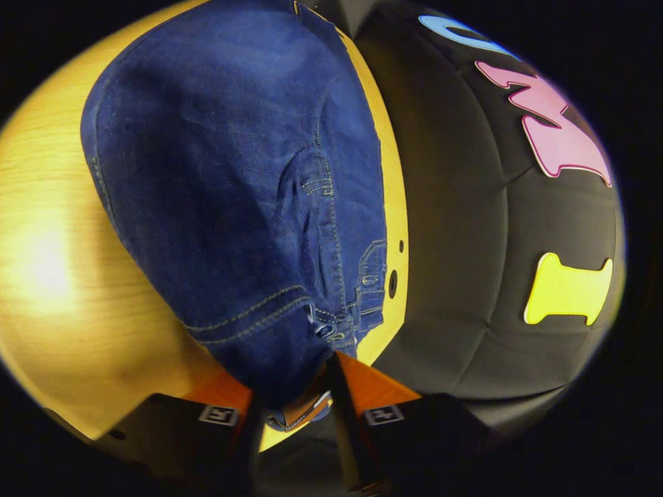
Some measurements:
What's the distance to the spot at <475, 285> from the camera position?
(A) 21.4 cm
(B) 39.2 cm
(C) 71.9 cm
(B)
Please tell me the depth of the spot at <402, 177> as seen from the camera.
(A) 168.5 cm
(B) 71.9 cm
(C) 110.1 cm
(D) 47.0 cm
(D)
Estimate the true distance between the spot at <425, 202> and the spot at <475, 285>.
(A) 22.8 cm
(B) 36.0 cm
(A)
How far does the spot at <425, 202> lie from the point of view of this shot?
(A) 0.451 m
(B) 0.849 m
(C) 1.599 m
(A)
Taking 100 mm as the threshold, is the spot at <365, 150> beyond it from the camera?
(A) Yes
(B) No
(A)
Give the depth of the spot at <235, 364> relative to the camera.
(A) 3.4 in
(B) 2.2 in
(A)
